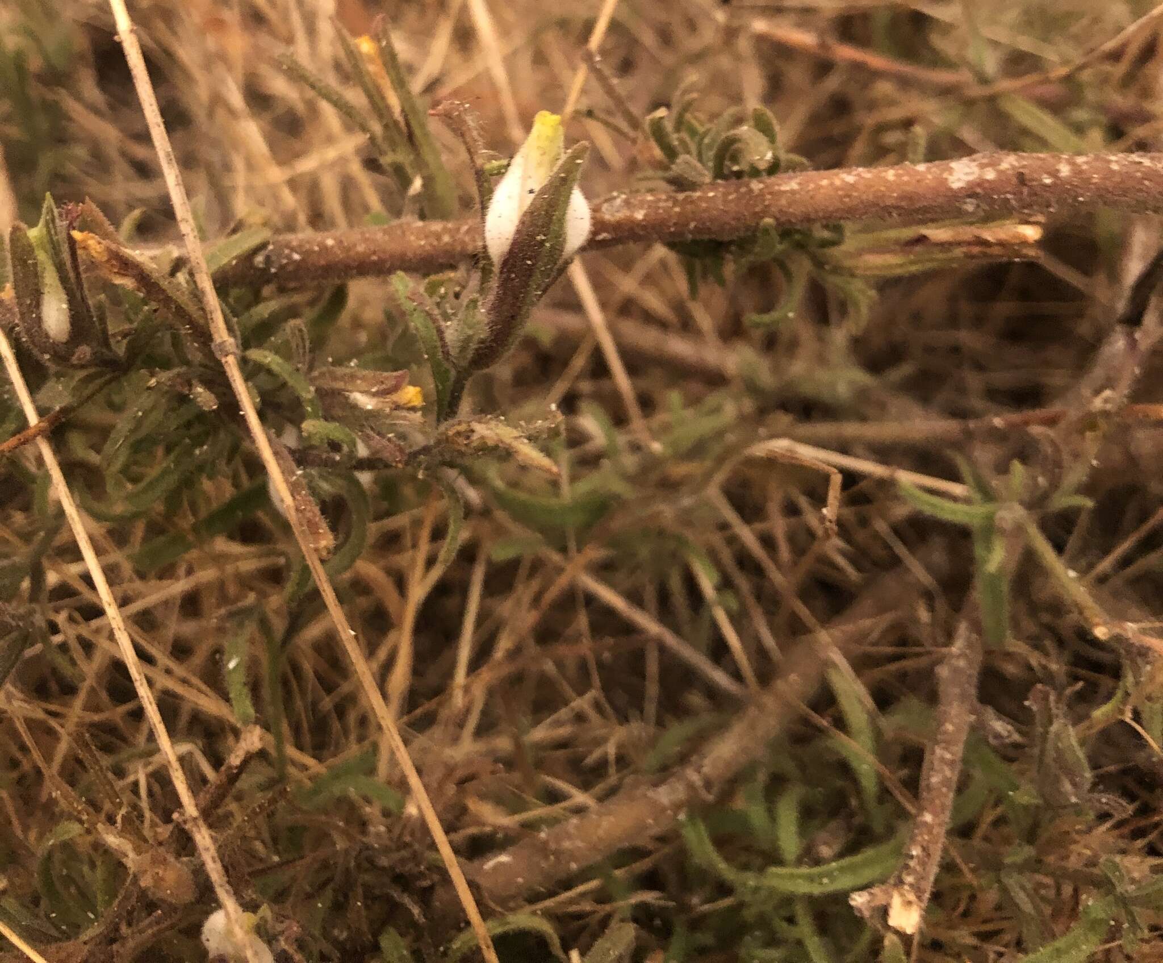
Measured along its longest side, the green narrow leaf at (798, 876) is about 0.024 m.
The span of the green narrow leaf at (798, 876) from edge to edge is 0.003 m.
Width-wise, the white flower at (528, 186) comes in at 0.010 m.
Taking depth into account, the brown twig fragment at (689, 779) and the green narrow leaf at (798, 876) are 0.024 m apart.
